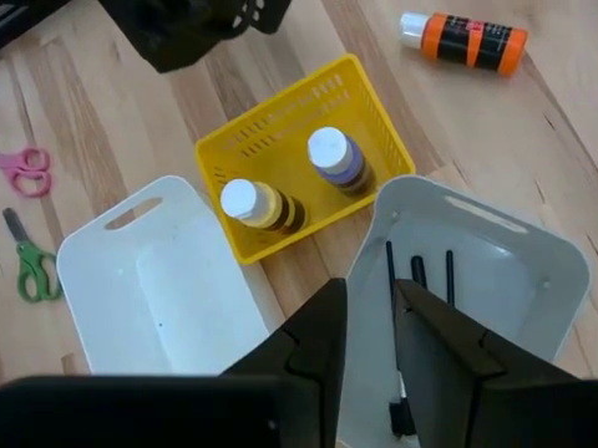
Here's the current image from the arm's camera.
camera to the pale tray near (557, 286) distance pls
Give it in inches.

Along the camera's viewing axis, the pale tray near (557, 286) is 10.3 inches out.

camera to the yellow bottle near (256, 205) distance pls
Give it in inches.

Along the camera's viewing axis, the yellow bottle near (256, 205) is 10.8 inches out.

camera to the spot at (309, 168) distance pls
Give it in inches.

Along the camera's viewing axis, the spot at (309, 168) is 14.5 inches out.

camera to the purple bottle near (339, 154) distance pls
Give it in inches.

Along the camera's viewing axis, the purple bottle near (339, 154) is 10.1 inches out.

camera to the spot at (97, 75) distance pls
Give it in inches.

Along the camera's viewing axis, the spot at (97, 75) is 18.4 inches out.

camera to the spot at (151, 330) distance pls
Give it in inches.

Along the camera's viewing axis, the spot at (151, 330) is 15.6 inches out.

